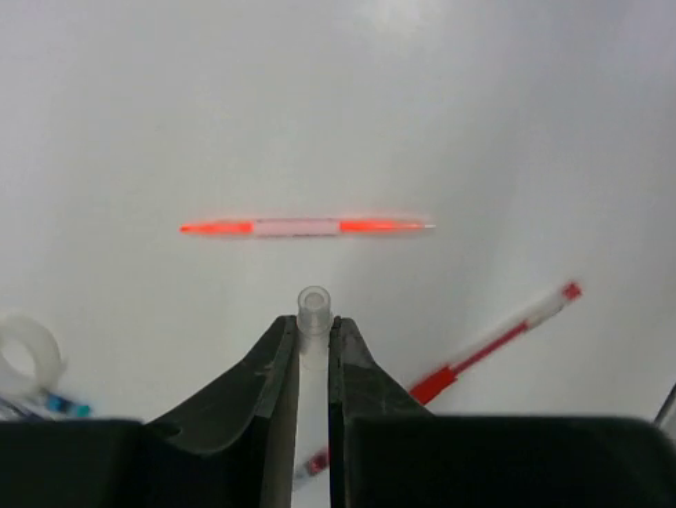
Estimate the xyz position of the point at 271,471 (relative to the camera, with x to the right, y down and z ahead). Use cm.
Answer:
(-1.0, 3.4, 8.2)

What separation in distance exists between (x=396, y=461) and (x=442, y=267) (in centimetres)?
27.0

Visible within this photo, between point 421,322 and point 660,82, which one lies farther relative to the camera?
point 421,322

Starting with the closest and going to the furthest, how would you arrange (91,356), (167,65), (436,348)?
(167,65) → (436,348) → (91,356)

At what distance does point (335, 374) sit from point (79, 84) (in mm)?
269

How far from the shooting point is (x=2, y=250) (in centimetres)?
33.3

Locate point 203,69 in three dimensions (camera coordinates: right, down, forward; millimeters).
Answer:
(-71, -97, 286)

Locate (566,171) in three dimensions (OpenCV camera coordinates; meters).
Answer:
(0.116, -0.042, 0.276)

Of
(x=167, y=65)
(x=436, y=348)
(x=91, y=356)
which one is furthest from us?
(x=91, y=356)

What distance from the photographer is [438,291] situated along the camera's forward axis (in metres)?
0.30

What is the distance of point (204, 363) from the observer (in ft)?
1.10

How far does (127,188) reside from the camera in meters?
0.31

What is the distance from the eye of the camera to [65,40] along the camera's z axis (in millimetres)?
291

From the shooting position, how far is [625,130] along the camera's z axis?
267mm

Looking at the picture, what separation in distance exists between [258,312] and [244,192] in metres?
0.07

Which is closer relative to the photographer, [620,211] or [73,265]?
[620,211]

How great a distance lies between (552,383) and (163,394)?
9.48 inches

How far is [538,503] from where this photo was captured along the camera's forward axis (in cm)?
3.2

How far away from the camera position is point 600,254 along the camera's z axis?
0.28 m

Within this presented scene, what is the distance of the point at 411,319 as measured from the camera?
310mm

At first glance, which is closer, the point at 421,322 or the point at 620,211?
the point at 620,211

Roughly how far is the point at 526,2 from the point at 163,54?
18.4cm

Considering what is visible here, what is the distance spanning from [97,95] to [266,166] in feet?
0.34
